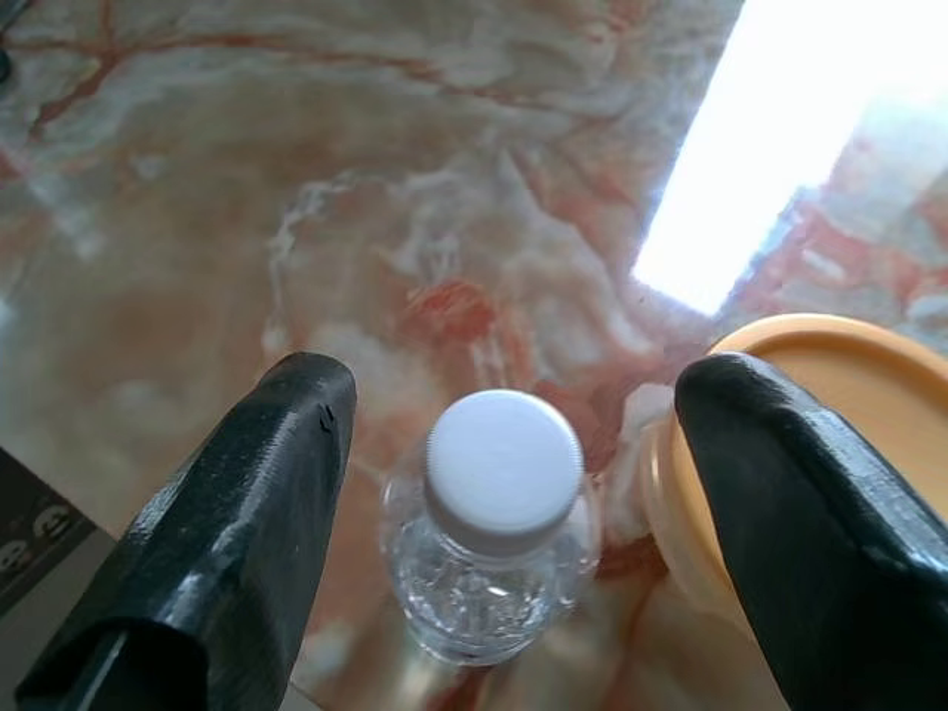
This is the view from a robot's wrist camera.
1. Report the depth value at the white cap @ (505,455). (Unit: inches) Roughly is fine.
4 inches
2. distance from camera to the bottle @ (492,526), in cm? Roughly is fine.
10 centimeters
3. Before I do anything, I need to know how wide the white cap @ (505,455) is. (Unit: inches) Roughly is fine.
1 inch
